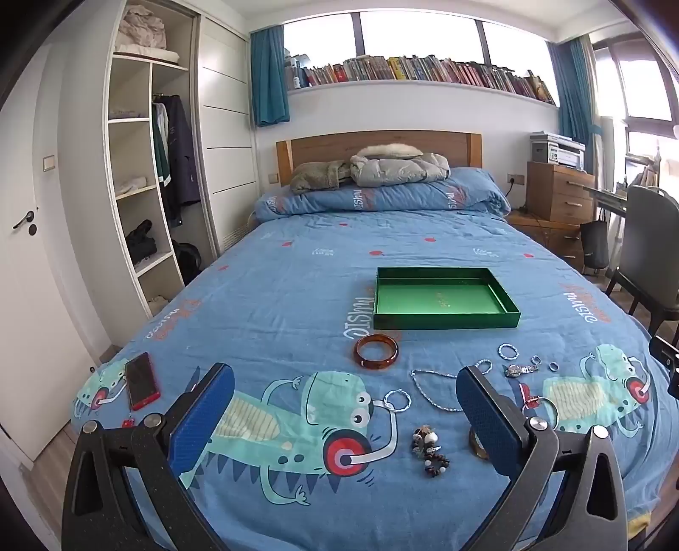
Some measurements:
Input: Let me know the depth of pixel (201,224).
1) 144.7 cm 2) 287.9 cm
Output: 1
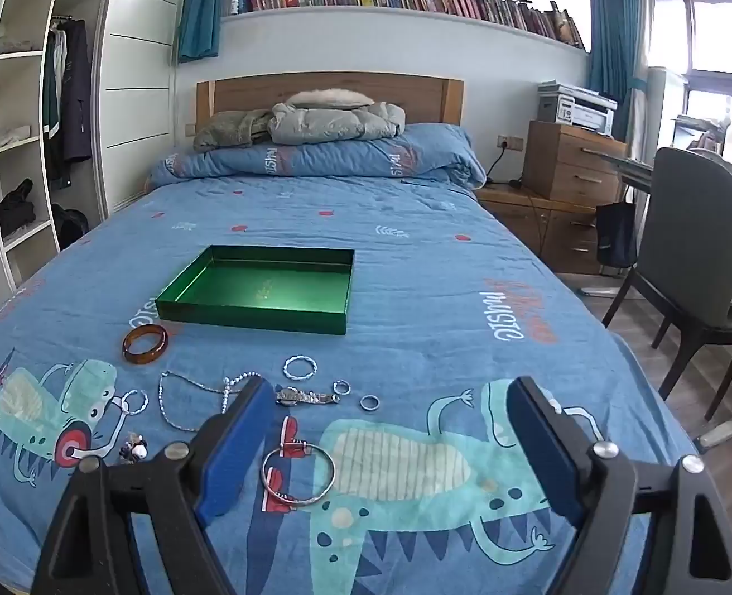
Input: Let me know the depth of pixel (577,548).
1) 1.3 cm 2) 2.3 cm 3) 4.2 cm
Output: 3
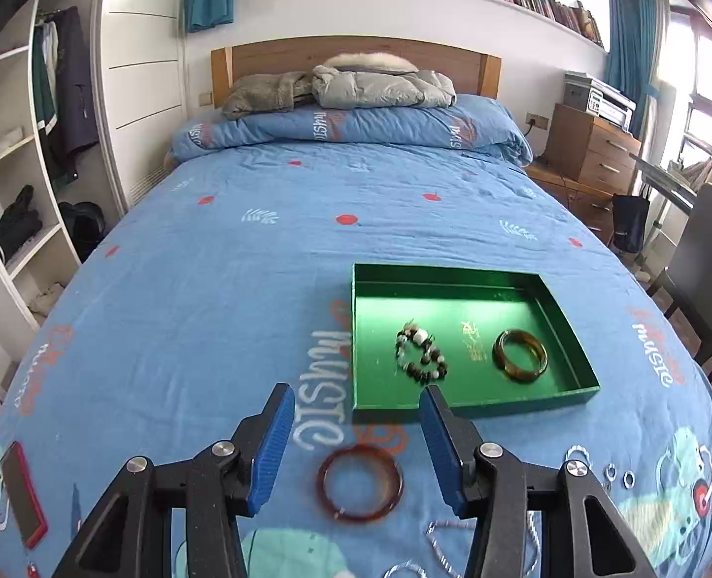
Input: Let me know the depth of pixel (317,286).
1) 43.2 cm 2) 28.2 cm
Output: 1
